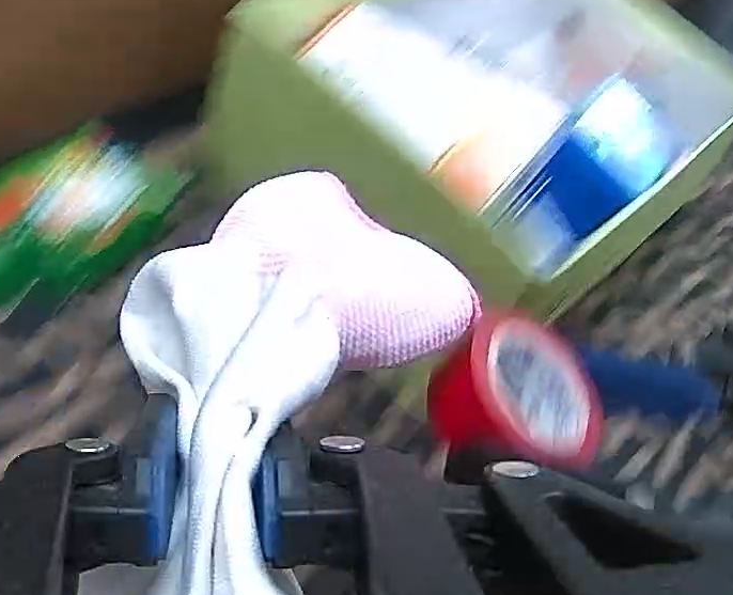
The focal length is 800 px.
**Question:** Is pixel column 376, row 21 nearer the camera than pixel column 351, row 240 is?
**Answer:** No

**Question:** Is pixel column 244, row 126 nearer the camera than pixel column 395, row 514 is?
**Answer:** No

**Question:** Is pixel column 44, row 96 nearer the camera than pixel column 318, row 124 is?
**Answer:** No

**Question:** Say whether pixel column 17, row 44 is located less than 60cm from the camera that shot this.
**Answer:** Yes

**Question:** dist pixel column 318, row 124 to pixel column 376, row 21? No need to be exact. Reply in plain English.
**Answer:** About 9cm.

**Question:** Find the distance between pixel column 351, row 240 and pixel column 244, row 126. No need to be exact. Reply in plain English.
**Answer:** Straight line: 18cm.

